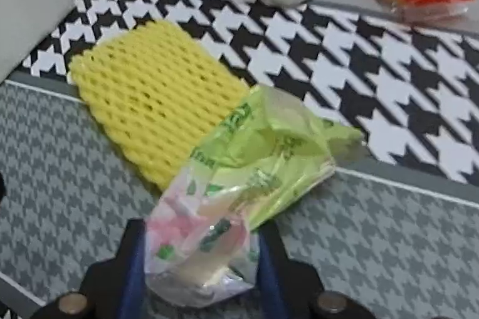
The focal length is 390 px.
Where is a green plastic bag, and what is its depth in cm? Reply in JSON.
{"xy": [271, 150], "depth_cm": 11.6}
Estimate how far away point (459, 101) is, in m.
0.172
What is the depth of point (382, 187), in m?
0.150
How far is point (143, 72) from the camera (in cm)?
19.6
